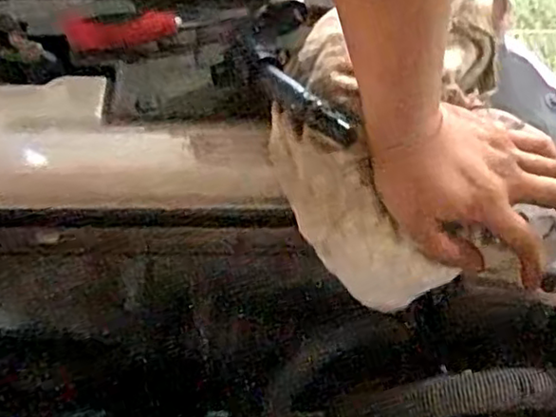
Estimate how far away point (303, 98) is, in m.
0.48
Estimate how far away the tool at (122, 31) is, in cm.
52.9
